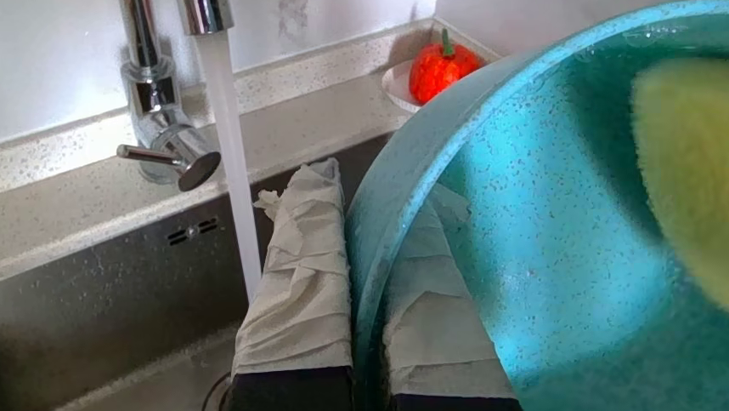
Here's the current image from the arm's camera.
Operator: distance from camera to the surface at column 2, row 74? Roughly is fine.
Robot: 42 cm
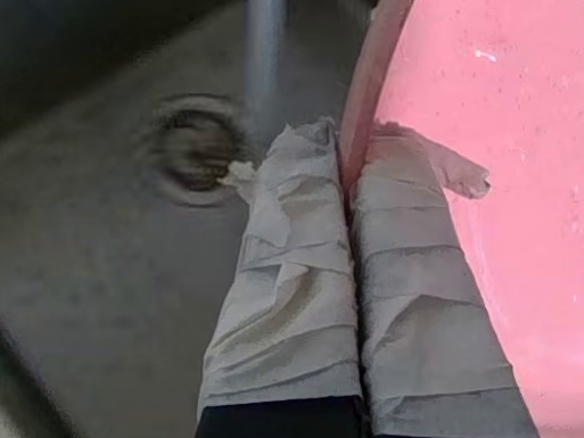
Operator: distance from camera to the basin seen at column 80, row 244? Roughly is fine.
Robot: 64 cm
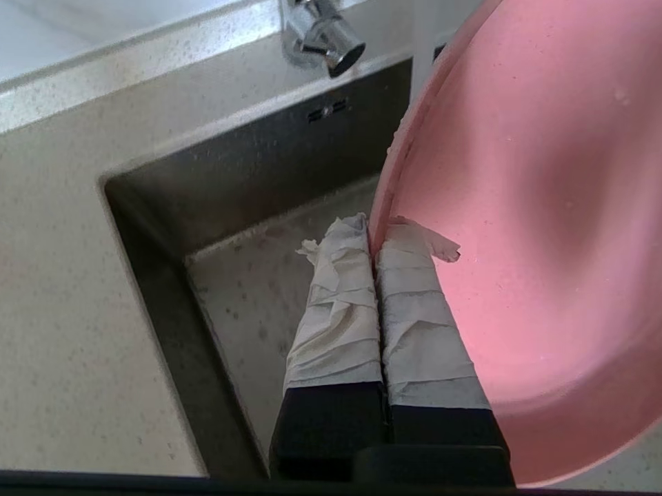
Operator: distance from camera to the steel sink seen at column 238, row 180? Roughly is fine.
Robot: 54 cm
